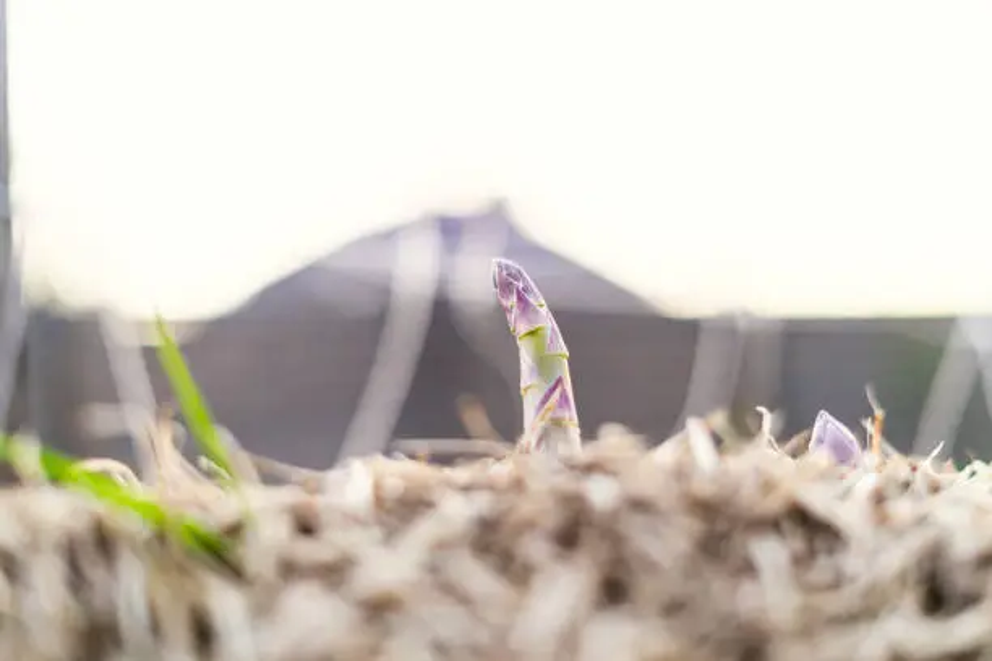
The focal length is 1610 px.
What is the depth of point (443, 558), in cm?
31.4
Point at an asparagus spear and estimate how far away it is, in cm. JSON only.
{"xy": [538, 363], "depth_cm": 42.9}
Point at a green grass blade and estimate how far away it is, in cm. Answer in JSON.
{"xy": [192, 400], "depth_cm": 35.6}
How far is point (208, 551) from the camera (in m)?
0.318
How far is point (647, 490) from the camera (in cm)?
32.7
